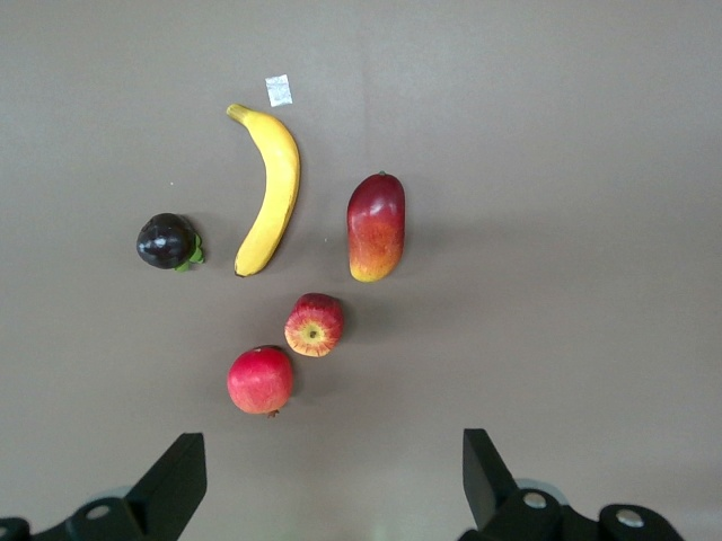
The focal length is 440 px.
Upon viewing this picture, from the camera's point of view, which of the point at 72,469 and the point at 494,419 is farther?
the point at 72,469

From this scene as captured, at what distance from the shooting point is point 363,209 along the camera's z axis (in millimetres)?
457

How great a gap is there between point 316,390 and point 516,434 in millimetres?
280

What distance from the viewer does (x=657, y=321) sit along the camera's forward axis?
1.782ft

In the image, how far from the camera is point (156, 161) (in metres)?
0.500

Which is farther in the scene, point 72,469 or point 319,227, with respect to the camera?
point 72,469

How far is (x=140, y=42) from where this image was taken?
46.3 cm

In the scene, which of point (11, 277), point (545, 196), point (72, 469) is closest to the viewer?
point (545, 196)

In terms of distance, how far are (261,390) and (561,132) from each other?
0.448 meters

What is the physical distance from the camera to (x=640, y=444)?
0.597m

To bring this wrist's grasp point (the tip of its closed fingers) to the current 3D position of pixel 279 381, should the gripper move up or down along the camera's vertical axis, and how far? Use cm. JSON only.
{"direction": "down", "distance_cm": 6.4}

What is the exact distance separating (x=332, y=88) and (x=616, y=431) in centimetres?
57.5

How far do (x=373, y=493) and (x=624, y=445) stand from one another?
35.6 centimetres

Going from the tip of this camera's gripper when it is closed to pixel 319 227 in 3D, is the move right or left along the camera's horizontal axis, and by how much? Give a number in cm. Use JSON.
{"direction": "left", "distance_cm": 4.3}

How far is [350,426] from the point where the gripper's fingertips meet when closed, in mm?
459

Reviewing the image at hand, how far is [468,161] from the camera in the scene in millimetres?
492

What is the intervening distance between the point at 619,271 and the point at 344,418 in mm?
398

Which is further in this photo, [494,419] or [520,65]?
[494,419]

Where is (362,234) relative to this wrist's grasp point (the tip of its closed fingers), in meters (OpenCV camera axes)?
(0.008, -0.105, 0.301)

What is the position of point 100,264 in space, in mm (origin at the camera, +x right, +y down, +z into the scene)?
(-326, -14, 538)

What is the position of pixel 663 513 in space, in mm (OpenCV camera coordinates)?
(435, 347, 631)

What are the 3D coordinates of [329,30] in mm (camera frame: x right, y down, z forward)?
(-36, -257, 456)

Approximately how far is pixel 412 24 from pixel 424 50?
1.11 inches

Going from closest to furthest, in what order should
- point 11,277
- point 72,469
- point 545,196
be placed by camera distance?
point 545,196
point 11,277
point 72,469

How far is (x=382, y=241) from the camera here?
46.5 centimetres

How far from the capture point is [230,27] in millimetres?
457

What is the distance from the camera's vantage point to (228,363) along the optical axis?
575 mm
